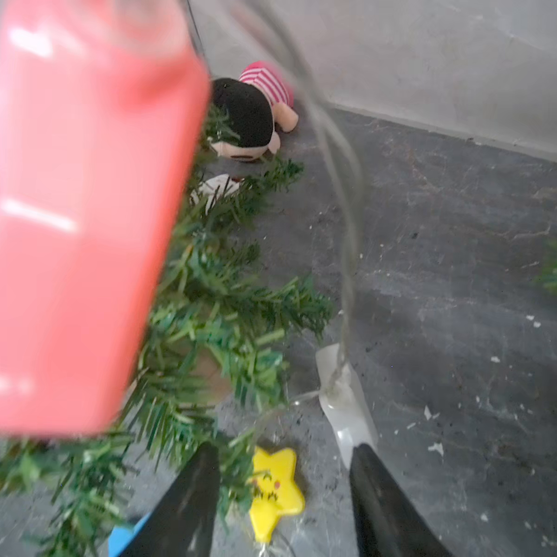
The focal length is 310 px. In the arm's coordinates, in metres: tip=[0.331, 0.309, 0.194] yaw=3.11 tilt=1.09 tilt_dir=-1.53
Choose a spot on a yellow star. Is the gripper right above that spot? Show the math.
Yellow star: pixel (278, 501)
Where the gripper would land: (325, 494)
Gap right in the image ~ -0.035 m
Gap up in the image ~ -0.005 m
Image right, in the arm's axes = (cos(yaw), sin(yaw)) = (cos(3.11), sin(3.11)) = (-1.000, 0.032)
Image up, in the arm's axes = (-sin(yaw), cos(yaw)) = (-0.032, -1.000)
Move = gap right * image right + gap up * image up = -0.035 * (-1.000, 0.032) + (-0.005) * (-0.032, -1.000) = (0.035, 0.004) m
Target = tip + move = (0.331, 0.309) + (0.035, 0.004) = (0.366, 0.313) m
Distance to move = sqrt(0.035**2 + 0.004**2) = 0.035 m
Lined up (within 0.02 m)? 0.035 >= 0.02, so no
